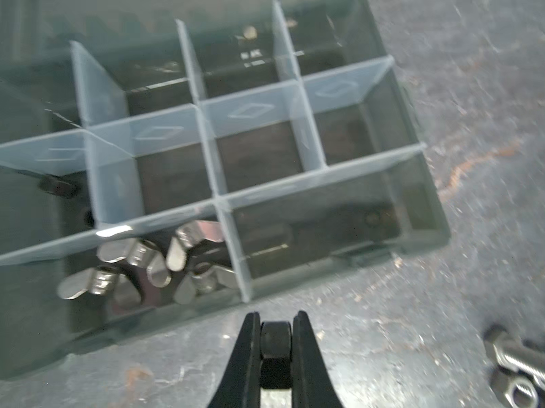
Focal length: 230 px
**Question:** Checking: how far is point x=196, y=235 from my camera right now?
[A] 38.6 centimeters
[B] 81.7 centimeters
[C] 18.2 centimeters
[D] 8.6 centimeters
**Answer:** [C] 18.2 centimeters

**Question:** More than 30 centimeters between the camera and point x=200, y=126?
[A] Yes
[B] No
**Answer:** [B] No

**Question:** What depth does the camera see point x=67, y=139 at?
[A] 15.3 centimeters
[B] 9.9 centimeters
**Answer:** [A] 15.3 centimeters

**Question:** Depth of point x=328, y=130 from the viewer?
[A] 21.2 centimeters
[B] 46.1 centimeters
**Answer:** [A] 21.2 centimeters

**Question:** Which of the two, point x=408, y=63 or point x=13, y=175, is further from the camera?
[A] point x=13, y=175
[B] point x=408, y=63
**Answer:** [B] point x=408, y=63

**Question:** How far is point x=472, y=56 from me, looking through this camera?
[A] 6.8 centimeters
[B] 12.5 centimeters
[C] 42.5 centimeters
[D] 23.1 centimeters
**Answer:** [D] 23.1 centimeters

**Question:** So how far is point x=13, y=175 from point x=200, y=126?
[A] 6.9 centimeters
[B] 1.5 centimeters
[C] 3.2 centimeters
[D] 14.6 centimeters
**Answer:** [D] 14.6 centimeters

